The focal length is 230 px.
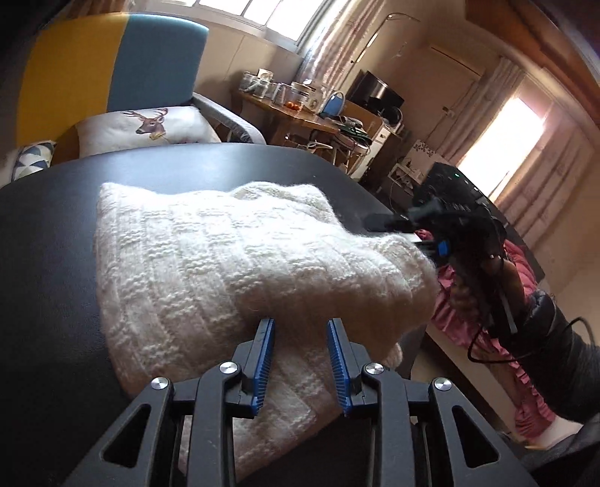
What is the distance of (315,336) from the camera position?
0.13 meters

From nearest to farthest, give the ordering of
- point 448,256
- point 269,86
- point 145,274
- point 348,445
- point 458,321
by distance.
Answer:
1. point 145,274
2. point 348,445
3. point 448,256
4. point 458,321
5. point 269,86

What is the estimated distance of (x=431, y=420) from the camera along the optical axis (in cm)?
5.5

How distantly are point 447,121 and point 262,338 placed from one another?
9.957 ft

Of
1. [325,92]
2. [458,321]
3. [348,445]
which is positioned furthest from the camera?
[325,92]

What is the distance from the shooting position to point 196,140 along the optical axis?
639 mm

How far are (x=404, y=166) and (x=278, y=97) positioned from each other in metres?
1.84

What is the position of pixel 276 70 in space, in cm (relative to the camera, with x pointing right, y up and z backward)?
(-15.4, 128.0, -112.3)

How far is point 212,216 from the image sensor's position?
15.3cm

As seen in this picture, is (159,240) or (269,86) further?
(269,86)

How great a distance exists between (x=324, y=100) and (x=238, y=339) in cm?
166.2

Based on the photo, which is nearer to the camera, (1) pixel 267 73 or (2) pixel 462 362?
(2) pixel 462 362

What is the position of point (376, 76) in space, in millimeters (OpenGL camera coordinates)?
(797, 1937, -1711)

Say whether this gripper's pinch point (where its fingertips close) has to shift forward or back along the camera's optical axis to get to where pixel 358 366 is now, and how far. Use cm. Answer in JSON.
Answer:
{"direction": "back", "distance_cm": 4.9}

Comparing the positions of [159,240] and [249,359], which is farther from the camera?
[159,240]

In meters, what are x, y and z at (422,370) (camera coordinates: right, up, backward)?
(0.623, -0.544, -0.960)

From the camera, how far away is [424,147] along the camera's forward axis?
2.17 metres

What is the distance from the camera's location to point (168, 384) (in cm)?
6.4

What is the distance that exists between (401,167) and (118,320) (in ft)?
9.09

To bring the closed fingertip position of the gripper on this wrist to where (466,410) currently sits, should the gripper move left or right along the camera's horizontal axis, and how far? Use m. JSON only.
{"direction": "right", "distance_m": 0.055}

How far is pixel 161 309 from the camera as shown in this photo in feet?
0.33

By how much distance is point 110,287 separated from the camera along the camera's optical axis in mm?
95

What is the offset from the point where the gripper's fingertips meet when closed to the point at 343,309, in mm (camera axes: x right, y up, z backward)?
(27, 6, -8)

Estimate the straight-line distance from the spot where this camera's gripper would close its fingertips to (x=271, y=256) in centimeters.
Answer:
4.2

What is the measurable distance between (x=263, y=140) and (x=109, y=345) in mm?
715

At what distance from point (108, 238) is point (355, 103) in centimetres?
230.0

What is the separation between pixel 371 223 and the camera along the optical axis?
0.727 ft
